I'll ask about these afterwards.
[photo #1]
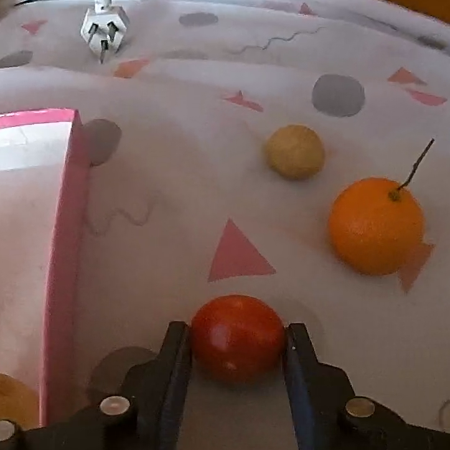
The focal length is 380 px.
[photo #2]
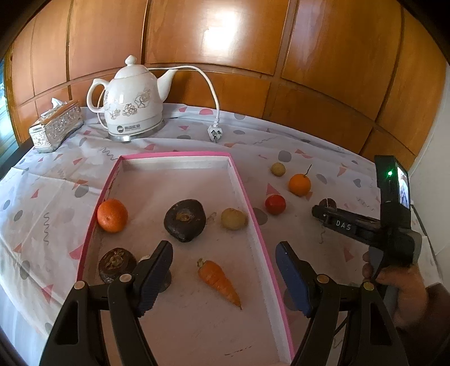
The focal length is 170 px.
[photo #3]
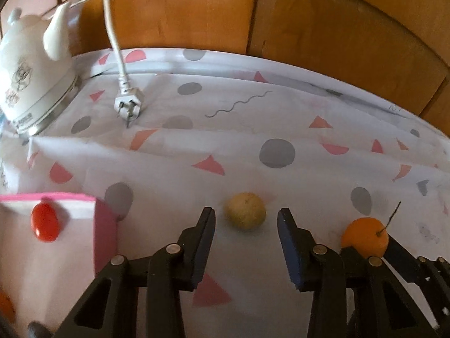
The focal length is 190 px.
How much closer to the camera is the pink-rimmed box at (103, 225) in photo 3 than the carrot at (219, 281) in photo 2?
5.6 cm
